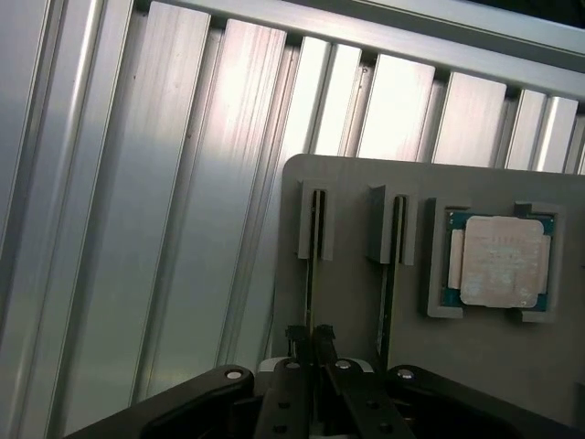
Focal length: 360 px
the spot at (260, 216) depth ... 19 centimetres.
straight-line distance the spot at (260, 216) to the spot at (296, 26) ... 10 centimetres.
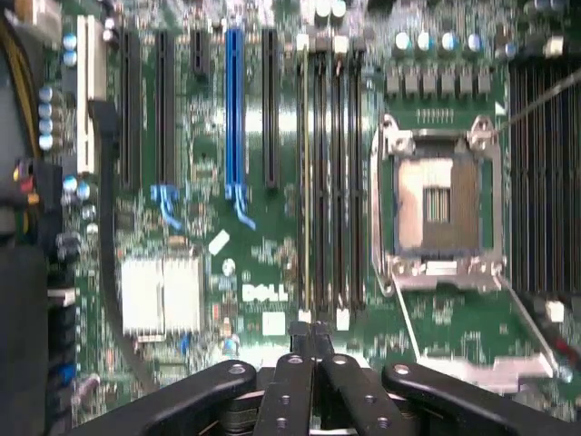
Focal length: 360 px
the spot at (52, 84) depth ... 21 centimetres.
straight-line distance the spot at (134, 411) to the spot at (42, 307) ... 14 centimetres.
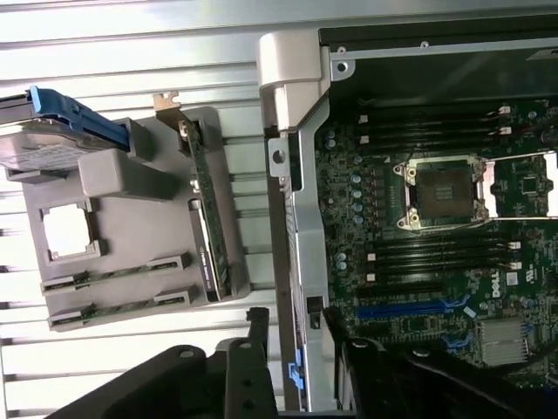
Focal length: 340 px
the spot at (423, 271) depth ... 36 centimetres.
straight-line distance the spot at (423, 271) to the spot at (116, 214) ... 33 centimetres.
